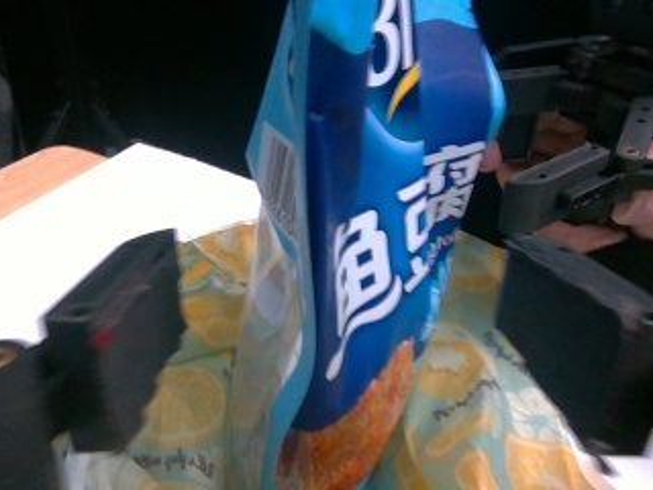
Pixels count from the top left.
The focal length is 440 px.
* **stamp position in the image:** Not in view.
* **camera-to-blue snack bag at (x=382, y=205) distance:** 5.0 inches.
